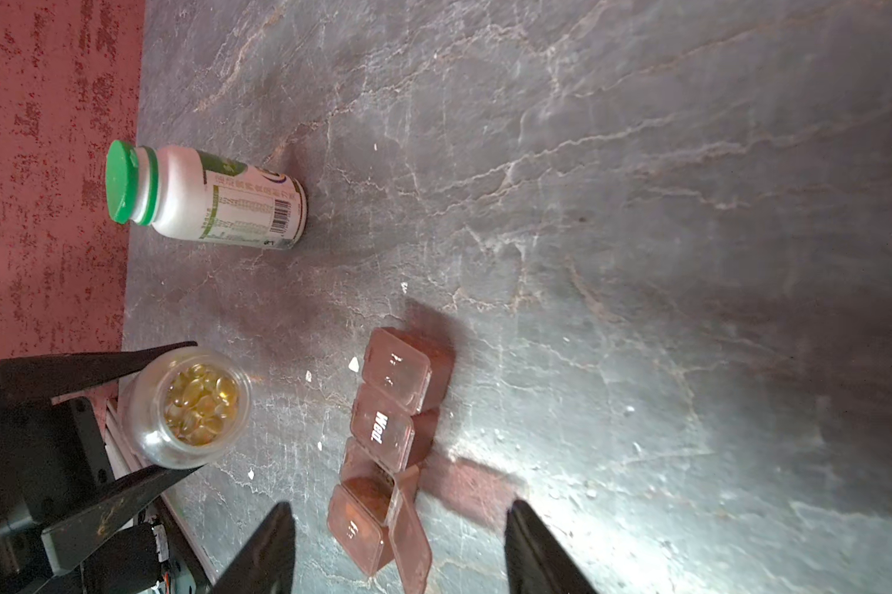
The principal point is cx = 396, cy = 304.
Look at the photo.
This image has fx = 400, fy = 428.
Find x, y, z, in mm, such that the white bottle is at the fingertip point plus (x, y, z) along the camera axes x right, y down, z forward.

(-108, -106, 127)

If the gripper's fingertips are the origin and the axes are the camera's (x right, y down, z forward), what are the lid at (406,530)'s coordinates in mm?

(7, 43, 78)

